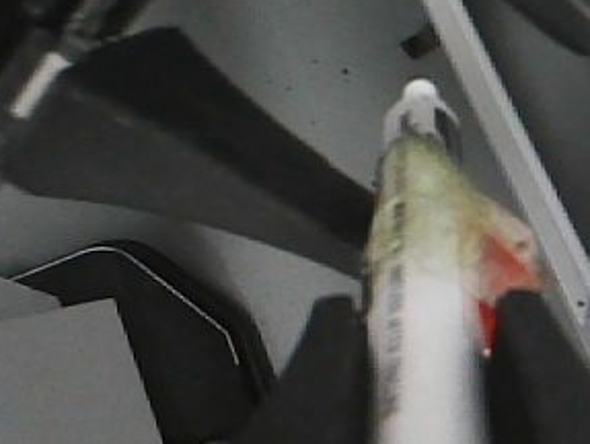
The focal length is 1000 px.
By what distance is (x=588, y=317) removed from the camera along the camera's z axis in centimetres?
64.7

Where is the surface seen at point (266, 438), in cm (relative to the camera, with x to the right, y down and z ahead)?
(-0.2, 1.7, 8.6)

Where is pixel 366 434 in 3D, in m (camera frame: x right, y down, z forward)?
(0.007, 0.019, 0.095)

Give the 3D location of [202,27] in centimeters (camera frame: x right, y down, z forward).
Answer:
(-11.2, -23.5, 122.8)

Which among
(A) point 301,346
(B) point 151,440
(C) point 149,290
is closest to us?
(A) point 301,346

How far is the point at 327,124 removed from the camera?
3.907ft

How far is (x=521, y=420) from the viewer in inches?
3.47

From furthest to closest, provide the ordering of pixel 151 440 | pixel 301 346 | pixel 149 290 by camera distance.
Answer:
pixel 149 290 > pixel 151 440 > pixel 301 346

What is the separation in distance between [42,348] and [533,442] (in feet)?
2.461

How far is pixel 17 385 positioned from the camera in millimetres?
749

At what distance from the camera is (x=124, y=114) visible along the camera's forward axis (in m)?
0.165

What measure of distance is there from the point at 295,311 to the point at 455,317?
1.035 metres

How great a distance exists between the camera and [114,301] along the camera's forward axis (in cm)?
99.9

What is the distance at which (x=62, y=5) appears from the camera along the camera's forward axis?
16.7cm

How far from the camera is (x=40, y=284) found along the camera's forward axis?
1.011m

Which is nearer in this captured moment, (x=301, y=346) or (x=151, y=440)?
(x=301, y=346)

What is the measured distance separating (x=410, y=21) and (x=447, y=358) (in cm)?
114.3

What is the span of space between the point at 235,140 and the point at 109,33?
0.096 feet

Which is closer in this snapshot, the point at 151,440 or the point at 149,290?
the point at 151,440

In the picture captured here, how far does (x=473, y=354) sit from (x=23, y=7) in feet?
0.327

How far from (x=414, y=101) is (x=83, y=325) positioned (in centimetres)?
73.7

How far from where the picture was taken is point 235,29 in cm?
122.4
